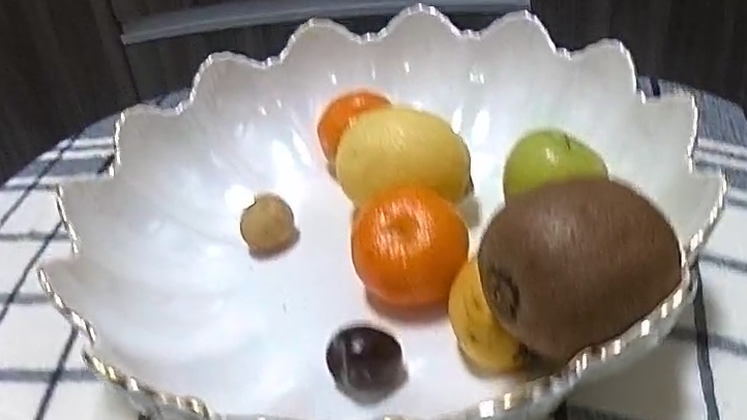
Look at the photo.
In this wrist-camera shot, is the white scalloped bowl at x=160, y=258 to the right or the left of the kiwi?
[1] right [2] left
2
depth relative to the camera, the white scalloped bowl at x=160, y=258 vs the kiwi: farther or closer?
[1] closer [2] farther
2
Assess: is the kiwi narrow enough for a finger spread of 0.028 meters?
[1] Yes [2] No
2
